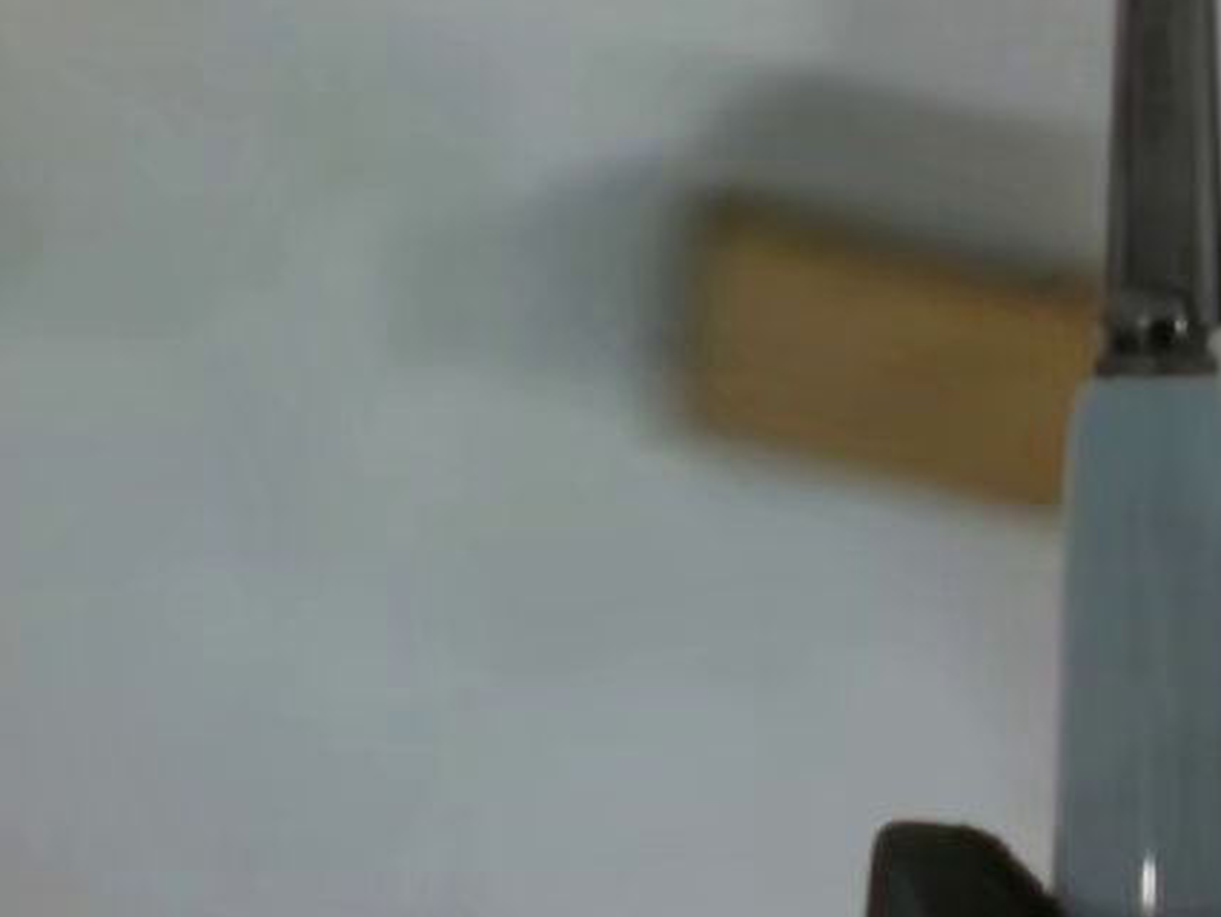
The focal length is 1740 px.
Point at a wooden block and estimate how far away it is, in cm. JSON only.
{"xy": [855, 351], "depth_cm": 23.2}
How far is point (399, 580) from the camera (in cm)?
28.9
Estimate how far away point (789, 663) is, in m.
0.284
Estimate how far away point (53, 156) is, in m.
0.268
